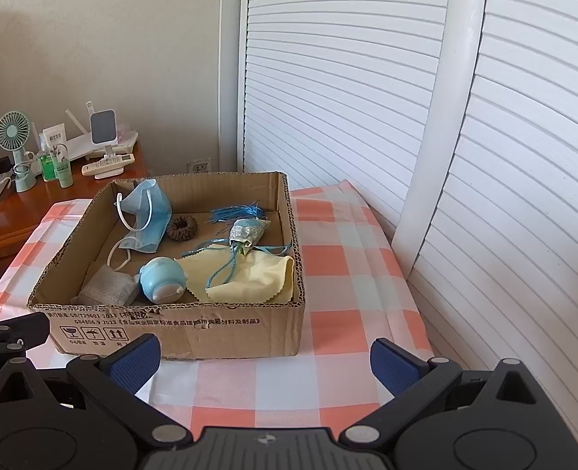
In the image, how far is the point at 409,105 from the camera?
41.8 centimetres

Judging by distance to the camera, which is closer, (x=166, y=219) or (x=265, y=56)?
(x=166, y=219)

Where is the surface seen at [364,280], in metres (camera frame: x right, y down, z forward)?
(0.091, 0.053, 0.383)

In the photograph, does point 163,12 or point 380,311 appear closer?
point 380,311

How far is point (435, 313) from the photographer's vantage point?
0.409 metres

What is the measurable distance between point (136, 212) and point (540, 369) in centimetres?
51.8

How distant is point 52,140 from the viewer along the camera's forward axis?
56.8 centimetres

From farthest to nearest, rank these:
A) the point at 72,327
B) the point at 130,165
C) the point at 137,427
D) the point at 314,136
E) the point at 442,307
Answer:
1. the point at 130,165
2. the point at 314,136
3. the point at 442,307
4. the point at 72,327
5. the point at 137,427

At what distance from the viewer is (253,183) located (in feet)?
1.465

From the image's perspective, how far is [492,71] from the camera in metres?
0.258

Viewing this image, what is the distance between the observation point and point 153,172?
3.349ft

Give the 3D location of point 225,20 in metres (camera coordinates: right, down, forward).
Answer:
(-0.178, -0.648, 0.819)

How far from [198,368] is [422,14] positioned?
0.499 metres

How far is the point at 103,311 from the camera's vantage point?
226 millimetres

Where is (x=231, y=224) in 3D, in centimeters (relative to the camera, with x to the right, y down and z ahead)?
(-7.7, -1.4, 43.7)

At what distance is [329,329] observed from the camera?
0.321 meters

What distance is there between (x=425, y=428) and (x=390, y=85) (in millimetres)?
480

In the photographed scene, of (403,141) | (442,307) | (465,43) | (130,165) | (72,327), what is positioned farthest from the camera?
(130,165)

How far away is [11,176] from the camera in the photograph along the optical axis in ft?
2.142

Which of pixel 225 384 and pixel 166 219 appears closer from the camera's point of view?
pixel 225 384

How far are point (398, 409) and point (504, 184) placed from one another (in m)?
0.308

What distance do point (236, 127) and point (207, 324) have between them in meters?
0.911

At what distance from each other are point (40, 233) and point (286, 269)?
414 mm
